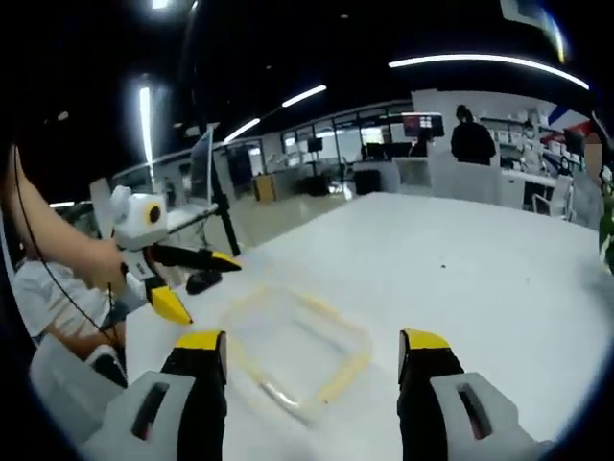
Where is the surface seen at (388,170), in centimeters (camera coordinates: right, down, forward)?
(165.7, -141.2, 394.6)

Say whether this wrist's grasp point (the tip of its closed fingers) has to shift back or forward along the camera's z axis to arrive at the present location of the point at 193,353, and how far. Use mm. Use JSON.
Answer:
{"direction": "back", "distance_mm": 59}

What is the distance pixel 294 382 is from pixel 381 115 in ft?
18.524

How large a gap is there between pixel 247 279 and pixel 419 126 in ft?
10.366

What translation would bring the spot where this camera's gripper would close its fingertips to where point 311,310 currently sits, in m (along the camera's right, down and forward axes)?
(-0.009, 0.068, 0.197)

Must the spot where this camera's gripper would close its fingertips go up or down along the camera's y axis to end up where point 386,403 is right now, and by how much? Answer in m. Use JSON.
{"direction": "down", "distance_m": 0.126}

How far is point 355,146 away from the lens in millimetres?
4703

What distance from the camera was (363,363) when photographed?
21.1cm

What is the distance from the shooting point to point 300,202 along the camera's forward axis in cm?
451.1

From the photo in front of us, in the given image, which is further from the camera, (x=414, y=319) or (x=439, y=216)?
(x=439, y=216)

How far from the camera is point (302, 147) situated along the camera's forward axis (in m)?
4.893

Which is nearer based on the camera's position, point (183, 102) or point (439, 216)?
point (439, 216)

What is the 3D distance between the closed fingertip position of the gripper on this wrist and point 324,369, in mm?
142

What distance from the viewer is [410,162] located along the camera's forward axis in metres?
1.748

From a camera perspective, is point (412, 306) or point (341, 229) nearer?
point (412, 306)

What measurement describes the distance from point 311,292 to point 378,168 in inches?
168.66

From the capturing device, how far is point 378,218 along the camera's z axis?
687 mm

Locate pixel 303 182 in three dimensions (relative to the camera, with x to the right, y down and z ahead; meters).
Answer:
(-0.165, -1.355, 4.995)

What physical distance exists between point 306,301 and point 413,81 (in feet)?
18.789

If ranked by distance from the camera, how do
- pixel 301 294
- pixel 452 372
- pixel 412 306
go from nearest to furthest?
pixel 452 372 < pixel 412 306 < pixel 301 294

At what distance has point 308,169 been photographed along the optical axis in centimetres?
493.0

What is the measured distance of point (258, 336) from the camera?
28.3 cm

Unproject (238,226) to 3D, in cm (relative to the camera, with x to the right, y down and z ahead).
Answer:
(-134.3, -19.9, 364.1)

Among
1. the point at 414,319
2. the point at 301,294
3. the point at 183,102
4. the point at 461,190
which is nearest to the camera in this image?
the point at 414,319

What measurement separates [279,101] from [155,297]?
5228 millimetres

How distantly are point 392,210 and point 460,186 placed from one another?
2.355 ft

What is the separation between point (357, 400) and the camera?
0.548 feet
